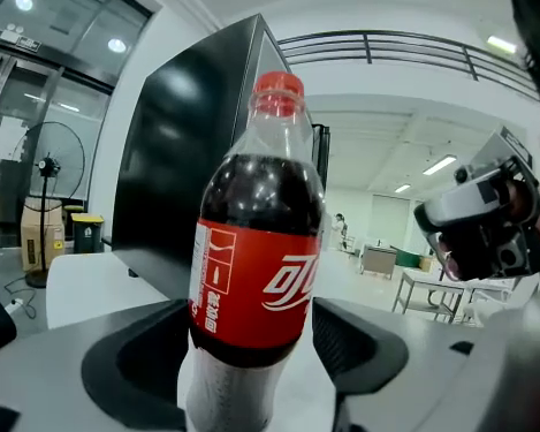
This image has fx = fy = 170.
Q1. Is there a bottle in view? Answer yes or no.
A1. yes

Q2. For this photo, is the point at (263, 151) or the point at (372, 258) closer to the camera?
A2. Weighing the point at (263, 151) against the point at (372, 258) for camera distance, the nearer is the point at (263, 151).

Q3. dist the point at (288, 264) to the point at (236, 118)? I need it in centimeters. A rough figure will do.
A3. In the real scene, the point at (288, 264) and the point at (236, 118) are separated by 18 cm, point to point.

